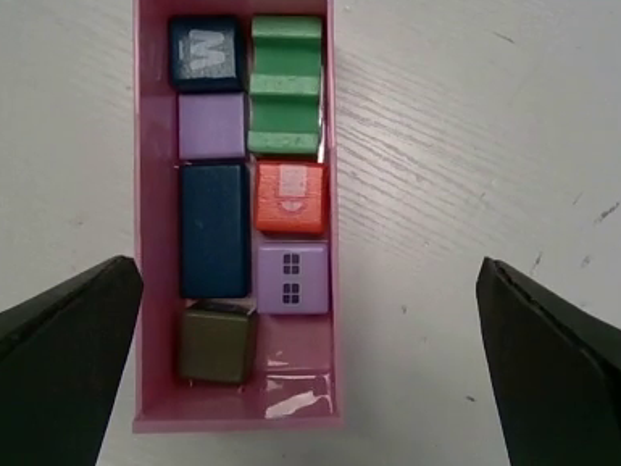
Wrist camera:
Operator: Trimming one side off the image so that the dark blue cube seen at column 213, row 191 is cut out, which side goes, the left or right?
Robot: Left.
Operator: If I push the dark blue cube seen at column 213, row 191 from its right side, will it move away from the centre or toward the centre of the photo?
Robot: Away from the centre.
